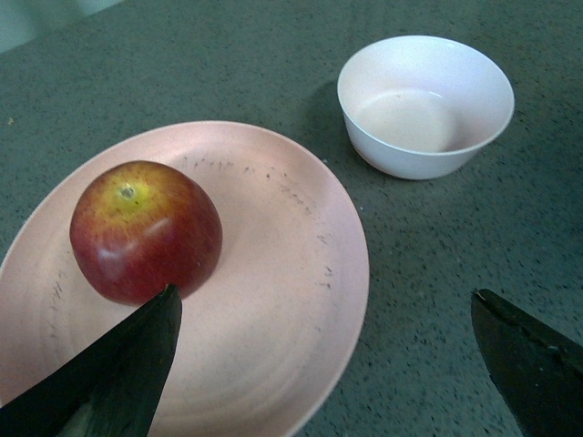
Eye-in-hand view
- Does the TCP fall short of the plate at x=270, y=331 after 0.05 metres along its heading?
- yes
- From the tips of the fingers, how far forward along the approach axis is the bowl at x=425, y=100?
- Looks like 233 millimetres.
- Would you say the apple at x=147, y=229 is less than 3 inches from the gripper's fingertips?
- no
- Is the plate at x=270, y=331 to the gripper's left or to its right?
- I'm going with left.
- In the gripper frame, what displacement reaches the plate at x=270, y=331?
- You'd move 21 millimetres to the left, 92 millimetres down and 76 millimetres forward.
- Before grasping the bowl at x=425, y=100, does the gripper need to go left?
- no
